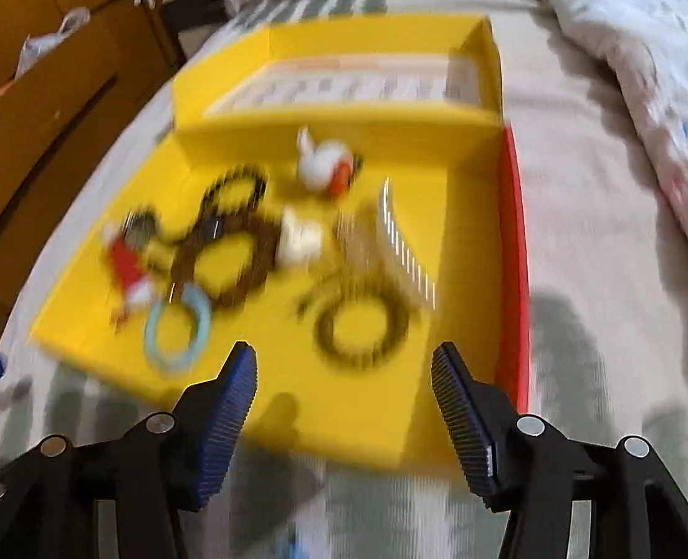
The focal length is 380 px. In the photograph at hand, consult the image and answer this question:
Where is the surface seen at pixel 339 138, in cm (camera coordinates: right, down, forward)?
(-0.4, -12.0, 31.4)

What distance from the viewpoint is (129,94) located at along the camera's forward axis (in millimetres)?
1067

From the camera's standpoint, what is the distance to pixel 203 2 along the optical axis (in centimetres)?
112.6

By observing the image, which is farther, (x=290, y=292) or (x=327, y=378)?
(x=290, y=292)

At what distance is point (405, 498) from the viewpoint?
17.3cm

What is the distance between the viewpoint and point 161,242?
0.997 feet

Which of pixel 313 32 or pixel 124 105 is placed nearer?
pixel 313 32

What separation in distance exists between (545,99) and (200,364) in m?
0.405

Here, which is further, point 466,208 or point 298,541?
point 466,208

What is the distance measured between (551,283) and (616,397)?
8.9cm

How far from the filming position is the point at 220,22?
47.14 inches

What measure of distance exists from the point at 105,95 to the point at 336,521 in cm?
127.7

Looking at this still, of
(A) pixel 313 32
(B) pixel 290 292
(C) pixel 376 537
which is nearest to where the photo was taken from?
(C) pixel 376 537

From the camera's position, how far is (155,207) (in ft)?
1.119

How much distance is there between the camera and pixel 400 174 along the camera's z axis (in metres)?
0.316

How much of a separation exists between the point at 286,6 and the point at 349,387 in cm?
78.0

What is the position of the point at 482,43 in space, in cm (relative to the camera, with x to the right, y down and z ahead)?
(17.8, -29.8, 40.3)

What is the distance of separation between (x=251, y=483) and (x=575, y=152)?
14.60 inches

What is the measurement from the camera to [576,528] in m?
0.148

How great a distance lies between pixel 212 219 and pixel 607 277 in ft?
1.003

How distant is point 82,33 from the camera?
2.434ft

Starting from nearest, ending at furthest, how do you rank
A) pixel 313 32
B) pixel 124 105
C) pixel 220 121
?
pixel 220 121 → pixel 313 32 → pixel 124 105

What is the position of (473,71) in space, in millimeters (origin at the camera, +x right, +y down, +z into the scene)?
(141, -221, 354)
